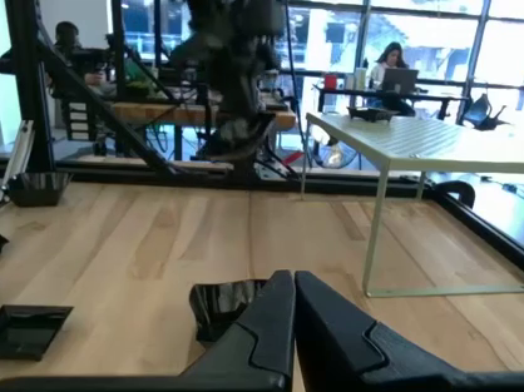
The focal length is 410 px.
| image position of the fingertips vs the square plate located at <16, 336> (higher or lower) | higher |
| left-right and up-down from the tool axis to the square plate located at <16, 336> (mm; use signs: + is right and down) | (-216, 150) |
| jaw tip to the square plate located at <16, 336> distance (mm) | 321 |
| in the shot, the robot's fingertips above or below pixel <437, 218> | below |
